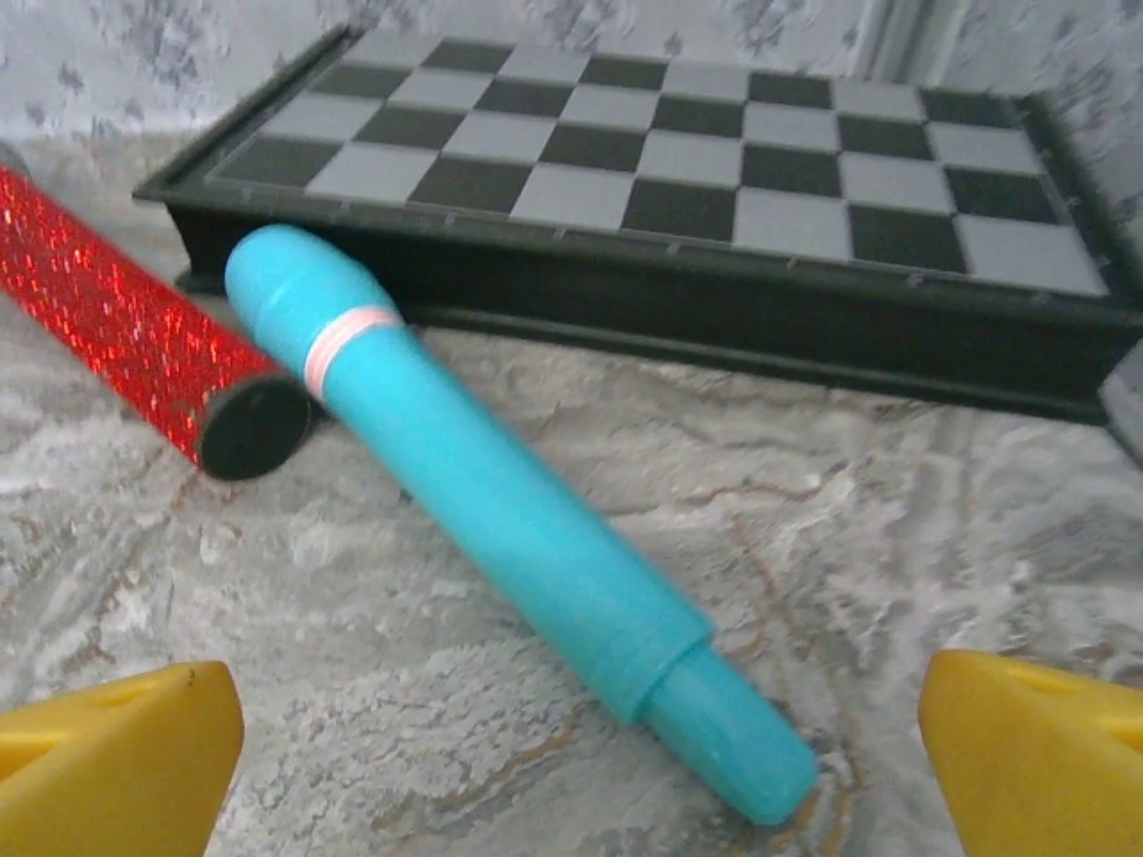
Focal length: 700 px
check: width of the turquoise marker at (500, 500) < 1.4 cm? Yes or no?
no
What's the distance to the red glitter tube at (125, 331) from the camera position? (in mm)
It's roughly 217 mm from the lens.
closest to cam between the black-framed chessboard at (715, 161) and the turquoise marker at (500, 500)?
That would be the turquoise marker.
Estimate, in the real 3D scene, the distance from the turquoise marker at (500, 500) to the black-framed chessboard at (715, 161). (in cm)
I'd say 17.8 cm.
